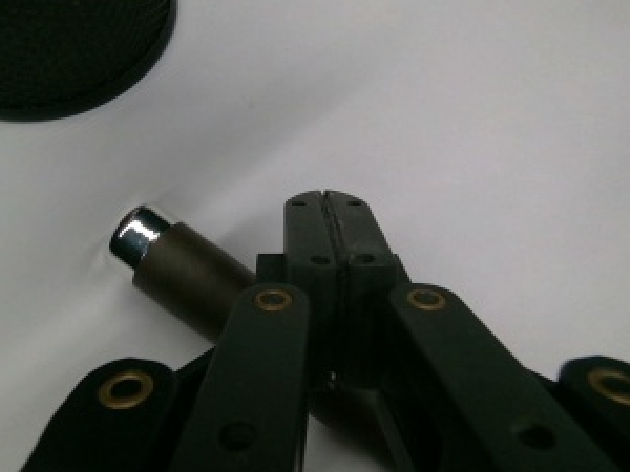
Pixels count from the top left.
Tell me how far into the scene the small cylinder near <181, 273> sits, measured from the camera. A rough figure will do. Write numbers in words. ten centimetres
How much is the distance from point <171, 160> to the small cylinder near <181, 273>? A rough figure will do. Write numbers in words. four centimetres
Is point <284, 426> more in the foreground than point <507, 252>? yes
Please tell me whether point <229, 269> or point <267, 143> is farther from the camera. point <267, 143>
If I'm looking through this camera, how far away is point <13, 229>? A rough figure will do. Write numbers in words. twelve centimetres
